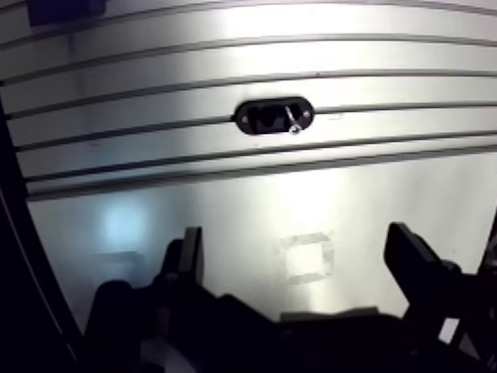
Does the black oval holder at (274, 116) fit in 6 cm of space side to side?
yes
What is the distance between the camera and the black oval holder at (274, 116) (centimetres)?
That's 47.7 cm.
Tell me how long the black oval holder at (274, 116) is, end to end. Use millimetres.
Roughly 109 mm.
